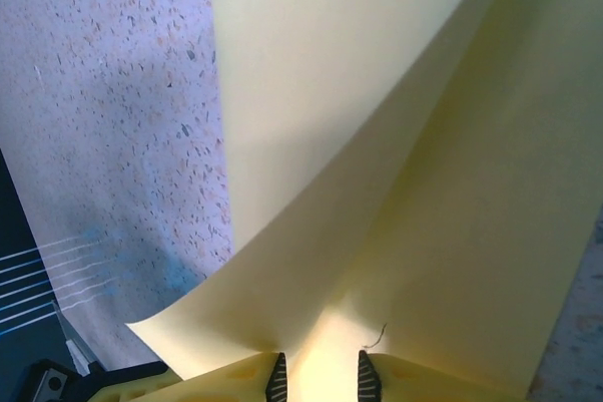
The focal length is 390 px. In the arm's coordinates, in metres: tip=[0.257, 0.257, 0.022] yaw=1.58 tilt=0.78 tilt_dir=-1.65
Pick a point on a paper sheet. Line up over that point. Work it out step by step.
Paper sheet: at (466, 263)
Spot straight below the gripper: (359, 344)
Offset right in the image ≈ 0.024 m
Offset up in the image ≈ 0.032 m
Image right, in the arm's axes = (cos(yaw), sin(yaw)) = (cos(1.58), sin(1.58)) = (-0.009, 1.000)
Image up, in the arm's axes = (-sin(yaw), cos(yaw)) = (-1.000, -0.009)
Move = offset right × image right + offset up × image up = 0.024 × (-0.009, 1.000) + 0.032 × (-1.000, -0.009) = (-0.032, 0.024) m
Target = tip + move = (0.257, 0.257) + (-0.032, 0.024) = (0.225, 0.281) m
Length of the move = √((-0.032)² + 0.024²) = 0.040 m
Already lined up (within 0.02 m)? 0.040 ≥ 0.02, so no
